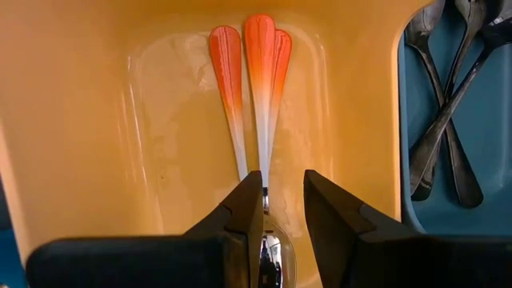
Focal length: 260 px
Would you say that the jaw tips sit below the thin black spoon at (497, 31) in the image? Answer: yes
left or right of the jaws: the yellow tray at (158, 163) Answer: left
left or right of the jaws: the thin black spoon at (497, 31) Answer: right
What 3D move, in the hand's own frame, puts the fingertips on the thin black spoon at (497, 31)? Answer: 14.1 cm right, 6.4 cm up and 8.1 cm forward
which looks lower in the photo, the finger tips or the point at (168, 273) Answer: the point at (168, 273)
